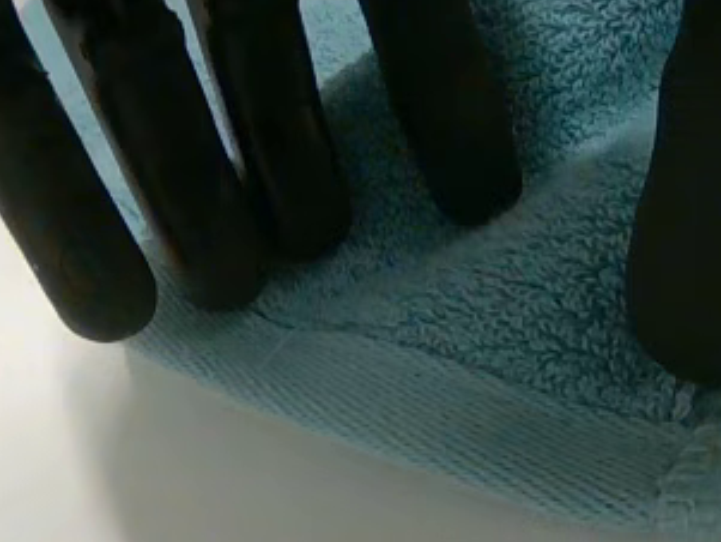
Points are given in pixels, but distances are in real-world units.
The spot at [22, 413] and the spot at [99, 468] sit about 4 cm from each other.
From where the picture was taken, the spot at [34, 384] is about 18 cm away.
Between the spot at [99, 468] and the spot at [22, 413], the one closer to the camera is the spot at [99, 468].
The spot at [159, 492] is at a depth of 14 cm.
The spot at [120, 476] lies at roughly 15 cm from the camera.
